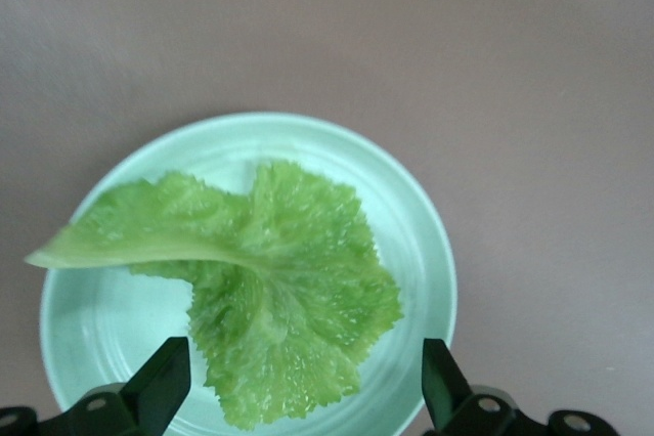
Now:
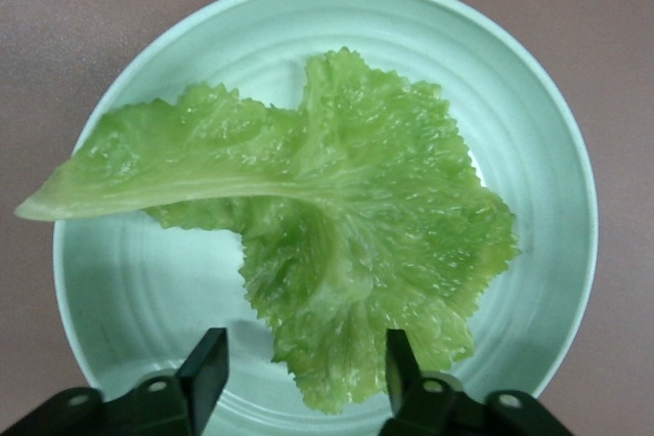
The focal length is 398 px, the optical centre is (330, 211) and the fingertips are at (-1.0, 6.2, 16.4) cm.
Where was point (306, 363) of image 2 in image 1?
[230, 389]
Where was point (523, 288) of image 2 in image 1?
[406, 342]
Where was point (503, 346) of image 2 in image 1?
[388, 385]
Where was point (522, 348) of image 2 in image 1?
[401, 388]
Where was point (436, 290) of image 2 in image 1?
[338, 339]
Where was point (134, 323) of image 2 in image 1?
[95, 348]
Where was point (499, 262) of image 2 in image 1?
[388, 322]
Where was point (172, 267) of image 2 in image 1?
[133, 304]
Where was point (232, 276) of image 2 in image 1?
[181, 315]
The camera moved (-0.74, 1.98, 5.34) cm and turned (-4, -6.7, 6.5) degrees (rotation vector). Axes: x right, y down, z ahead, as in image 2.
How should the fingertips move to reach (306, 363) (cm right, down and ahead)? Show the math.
Same point in image 1: (230, 389)
Lens distortion: small
With the camera's turn undone = (230, 389) rotated by (4, 6.7, -6.5) degrees = (298, 361)
Shift in x = 298 - 306 = -8 px, too small to triangulate
Estimated depth: about 14.1 cm
Right of the camera = (x - centre x) * depth / focal length = (306 - 330) * 14.1 / 398 = -0.9 cm
Down from the camera = (y - centre y) * depth / focal length = (363 - 211) * 14.1 / 398 = 5.4 cm
Offset = (right, down, depth) - fingertips = (-0.9, 5.4, 14.1) - (-1.0, 6.2, 16.4) = (0.1, -0.8, -2.3) cm
Would the fingertips close on that exact spot? yes
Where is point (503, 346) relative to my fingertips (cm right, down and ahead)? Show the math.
Same point in image 1: (388, 385)
Lens distortion: small
With the camera's turn undone = (388, 385) rotated by (4, 6.7, -6.5) degrees = (452, 347)
Shift in x = 452 - 503 = -51 px
Pixels from centre = 452 - 330 = 122 px
Depth = (focal length * move right - pixels from centre * move ahead) / shift = (398 * (-0.74) - 122 * 5.34) / (-51) = (-294.52 - 651.48) / (-51) = -946 / (-51) = 18.5 cm
Right of the camera = (x - centre x) * depth / focal length = (503 - 330) * 18.5 / 398 = 8.0 cm
Down from the camera = (y - centre y) * depth / focal length = (346 - 211) * 18.5 / 398 = 6.3 cm
Offset = (right, down, depth) - fingertips = (8.0, 6.3, 18.5) - (-1.0, 6.2, 16.4) = (9.0, 0.1, 2.1) cm
Would the fingertips close on that exact spot? no
